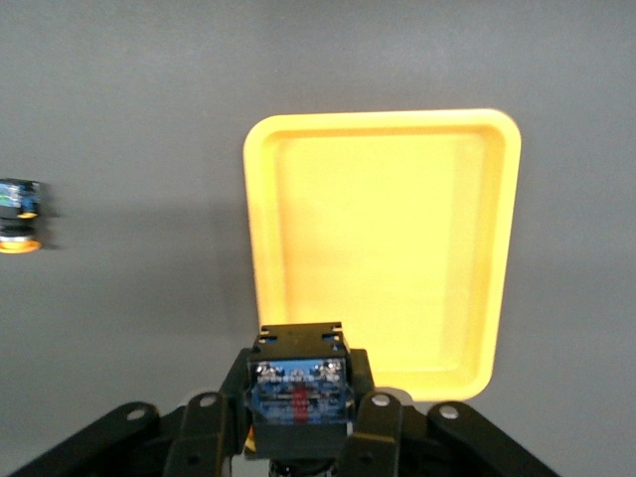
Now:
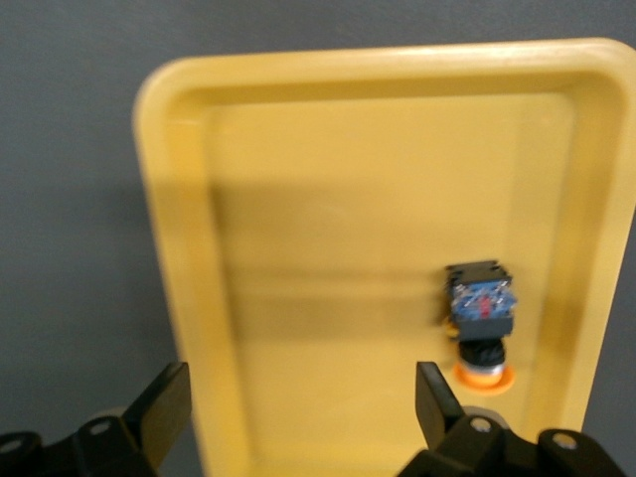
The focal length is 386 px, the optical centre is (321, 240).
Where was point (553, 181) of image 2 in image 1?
[475, 181]
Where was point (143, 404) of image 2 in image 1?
on the gripper
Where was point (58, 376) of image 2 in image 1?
[161, 314]
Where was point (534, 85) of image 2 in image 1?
[461, 130]
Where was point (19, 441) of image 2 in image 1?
on the gripper
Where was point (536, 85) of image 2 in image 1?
[462, 130]
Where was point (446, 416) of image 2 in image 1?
on the gripper
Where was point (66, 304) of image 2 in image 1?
[174, 262]
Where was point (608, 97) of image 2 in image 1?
[497, 137]
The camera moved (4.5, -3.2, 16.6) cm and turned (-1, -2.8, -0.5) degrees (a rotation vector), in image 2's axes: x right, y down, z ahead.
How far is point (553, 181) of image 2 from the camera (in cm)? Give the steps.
In image 1: (475, 181)
Lens distortion: small
With the camera's turn undone = (475, 181) rotated by (1, 2.8, 0.5) degrees = (498, 174)
Parallax in x = 498 - 553 = -55 px
Pixels from centre = 498 - 321 = 177 px
Depth = (focal length · move right - pixels from centre · move ahead) / parallax = (386 · 4.5 - 177 · 16.6) / (-55) = (1737 - 2938.2) / (-55) = -1201.2 / (-55) = 21.8 cm
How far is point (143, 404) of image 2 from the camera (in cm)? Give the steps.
In image 1: it moves with the camera, so can't triangulate
Depth by eye ≈ 11.8 cm
